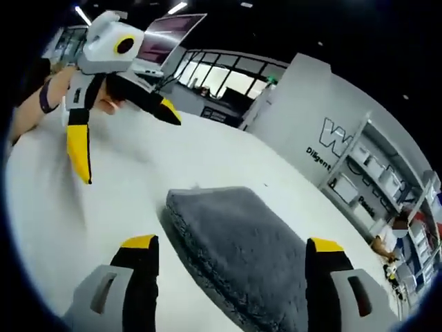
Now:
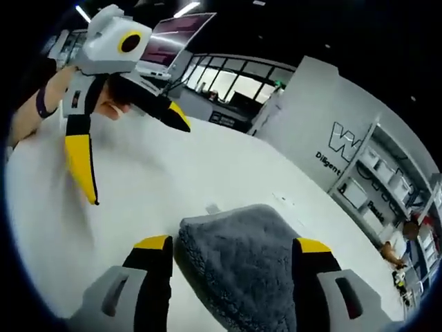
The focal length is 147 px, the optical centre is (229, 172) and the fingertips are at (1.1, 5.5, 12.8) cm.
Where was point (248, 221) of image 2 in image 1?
[229, 199]
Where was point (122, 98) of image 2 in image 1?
[118, 95]
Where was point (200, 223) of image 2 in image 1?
[184, 195]
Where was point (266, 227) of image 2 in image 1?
[244, 206]
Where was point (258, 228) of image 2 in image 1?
[238, 206]
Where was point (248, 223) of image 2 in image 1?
[229, 200]
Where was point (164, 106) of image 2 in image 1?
[156, 101]
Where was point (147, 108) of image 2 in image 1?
[141, 103]
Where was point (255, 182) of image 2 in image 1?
[240, 170]
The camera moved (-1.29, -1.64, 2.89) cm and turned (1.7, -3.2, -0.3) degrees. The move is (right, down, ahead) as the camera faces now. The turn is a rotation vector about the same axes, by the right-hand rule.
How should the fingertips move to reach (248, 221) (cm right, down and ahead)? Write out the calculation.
Match in image 1: (229, 199)
Lens distortion: too large to triangulate
Depth ~ 17.6 cm
Right of the camera ~ 2.4 cm
Down from the camera ~ 6.1 cm
Offset = (right, down, depth) - fingertips = (2.4, 6.1, 17.6) - (1.1, 5.5, 12.8) = (1.3, 0.6, 4.8) cm
Between the fingers? no
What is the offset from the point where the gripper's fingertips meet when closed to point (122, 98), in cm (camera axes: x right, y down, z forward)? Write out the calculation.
Match in image 1: (118, 95)
Lens distortion: too large to triangulate
Depth ~ 14.0 cm
Right of the camera ~ -14.6 cm
Down from the camera ~ -10.2 cm
Offset = (right, down, depth) - fingertips = (-14.6, -10.2, 14.0) - (1.1, 5.5, 12.8) = (-15.7, -15.7, 1.2) cm
Between the fingers? no
